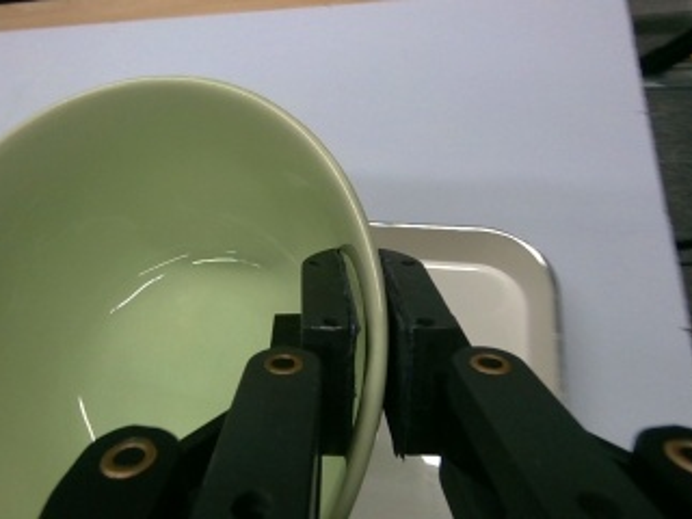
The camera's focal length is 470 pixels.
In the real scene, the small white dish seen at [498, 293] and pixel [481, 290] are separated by 7mm, point to point.
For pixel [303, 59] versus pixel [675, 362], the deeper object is pixel [303, 59].
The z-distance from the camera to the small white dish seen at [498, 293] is 207mm.
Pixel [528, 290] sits 200mm from the camera.
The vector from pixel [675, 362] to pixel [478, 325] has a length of 71mm.
